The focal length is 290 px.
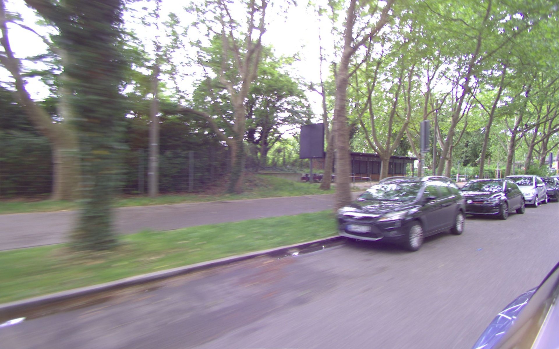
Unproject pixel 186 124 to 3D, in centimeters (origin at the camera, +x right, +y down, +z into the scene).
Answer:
(-605, -308, 1966)

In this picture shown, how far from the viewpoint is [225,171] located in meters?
19.7

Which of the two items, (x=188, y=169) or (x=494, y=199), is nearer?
(x=494, y=199)

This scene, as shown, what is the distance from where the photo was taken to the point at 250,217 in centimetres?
884

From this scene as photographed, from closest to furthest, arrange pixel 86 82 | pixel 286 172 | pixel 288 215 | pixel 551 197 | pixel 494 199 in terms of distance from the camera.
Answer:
pixel 86 82, pixel 288 215, pixel 494 199, pixel 551 197, pixel 286 172

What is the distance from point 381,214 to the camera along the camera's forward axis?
233 inches

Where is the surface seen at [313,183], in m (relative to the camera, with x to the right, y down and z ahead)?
(2.97, 0.91, 22.69)

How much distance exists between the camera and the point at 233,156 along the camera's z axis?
15.1 meters

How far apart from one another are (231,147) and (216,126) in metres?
1.30

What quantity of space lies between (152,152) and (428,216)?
537 inches

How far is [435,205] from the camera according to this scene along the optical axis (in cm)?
658

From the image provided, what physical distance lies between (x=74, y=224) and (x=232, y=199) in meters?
8.51

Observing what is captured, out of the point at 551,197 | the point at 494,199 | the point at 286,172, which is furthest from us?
the point at 286,172

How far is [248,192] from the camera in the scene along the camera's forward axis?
51.6 feet

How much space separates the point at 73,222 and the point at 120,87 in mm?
2418

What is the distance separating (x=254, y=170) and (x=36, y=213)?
1686cm

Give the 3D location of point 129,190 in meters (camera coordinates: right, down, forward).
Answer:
(-7.03, 0.90, 13.85)

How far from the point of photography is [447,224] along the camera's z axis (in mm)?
7046

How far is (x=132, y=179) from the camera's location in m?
13.6

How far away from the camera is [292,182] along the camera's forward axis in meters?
21.1

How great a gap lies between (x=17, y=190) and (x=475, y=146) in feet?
256

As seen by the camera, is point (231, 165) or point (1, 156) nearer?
point (1, 156)

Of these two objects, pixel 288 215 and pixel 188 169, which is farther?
pixel 188 169
